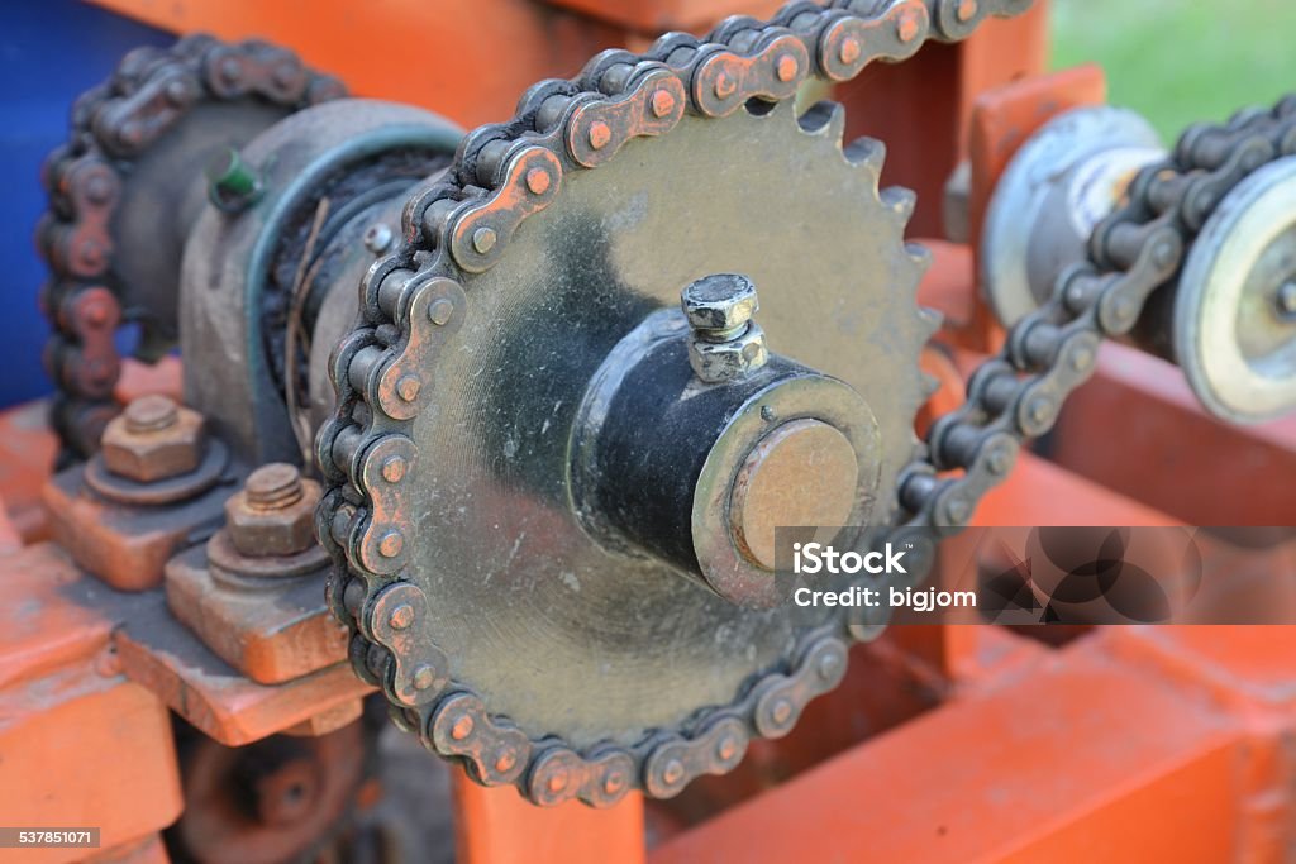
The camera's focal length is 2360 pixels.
In this picture, how far from the camera is the rusty bolt at column 723, row 328? Use centimetres. Roughly is fine.
Answer: It's about 45 cm away.
Give me the width of the hex nut at column 153, row 442, please. Use centimetres. Roughly is fine.
Answer: It measures about 2 cm.
What depth does the camera see the hex nut at column 153, row 442 at? Use centimetres. Roughly is fine.
Answer: It's 55 cm away.
